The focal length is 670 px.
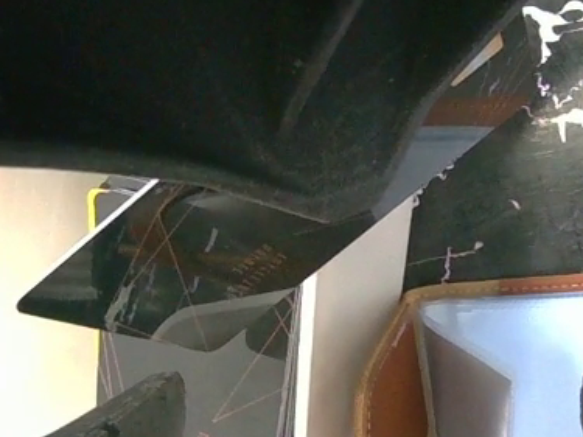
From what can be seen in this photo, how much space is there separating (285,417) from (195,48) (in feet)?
0.409

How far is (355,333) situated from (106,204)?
3.24 inches

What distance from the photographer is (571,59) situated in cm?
18.3

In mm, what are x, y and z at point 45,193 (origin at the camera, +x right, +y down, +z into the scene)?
(-69, -7, 203)

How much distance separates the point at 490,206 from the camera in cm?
20.6

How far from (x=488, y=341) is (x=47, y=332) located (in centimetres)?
13.7

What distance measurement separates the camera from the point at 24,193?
0.198 m

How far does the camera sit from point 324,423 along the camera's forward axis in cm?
17.2

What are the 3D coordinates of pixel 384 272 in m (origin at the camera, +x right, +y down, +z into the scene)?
(0.028, 0.016, 0.200)

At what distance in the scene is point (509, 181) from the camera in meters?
0.201

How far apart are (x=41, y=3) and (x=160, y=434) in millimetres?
86

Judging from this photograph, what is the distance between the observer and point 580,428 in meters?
0.108

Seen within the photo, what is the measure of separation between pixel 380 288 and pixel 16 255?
0.104 metres

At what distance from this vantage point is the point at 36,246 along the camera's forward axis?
203 millimetres

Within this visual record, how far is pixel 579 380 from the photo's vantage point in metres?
0.109

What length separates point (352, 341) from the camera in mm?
182

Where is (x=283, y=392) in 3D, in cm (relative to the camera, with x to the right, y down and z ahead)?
(-0.1, 4.3, 16.6)
